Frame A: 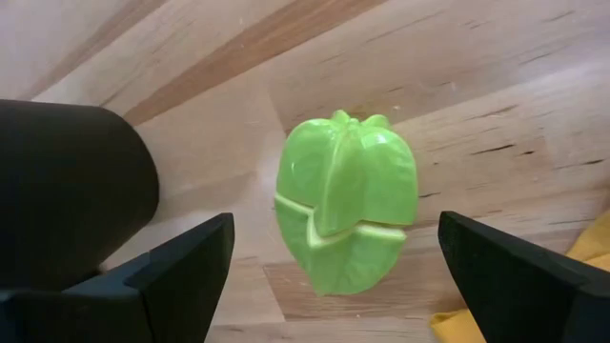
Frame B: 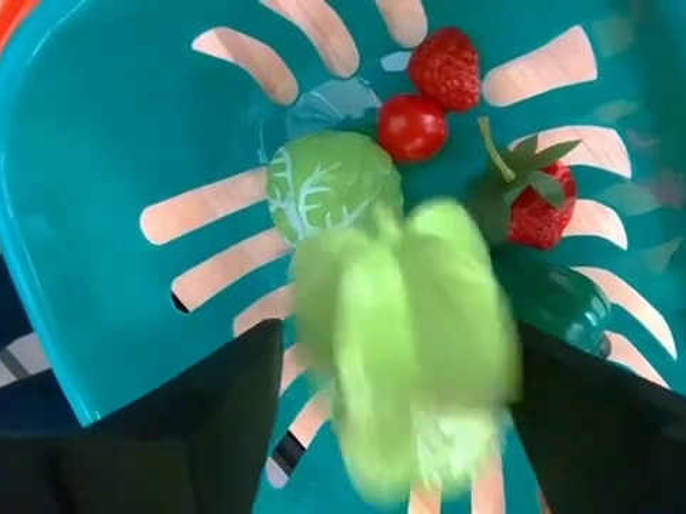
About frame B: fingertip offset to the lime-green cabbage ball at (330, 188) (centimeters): left 1.7, up 2.3, forward 5.6
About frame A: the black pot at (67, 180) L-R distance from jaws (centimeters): left 11.3
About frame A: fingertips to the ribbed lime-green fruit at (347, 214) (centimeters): 0.8
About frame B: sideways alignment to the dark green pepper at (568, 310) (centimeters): right 5.8
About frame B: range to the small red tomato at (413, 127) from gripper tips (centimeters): 8.2
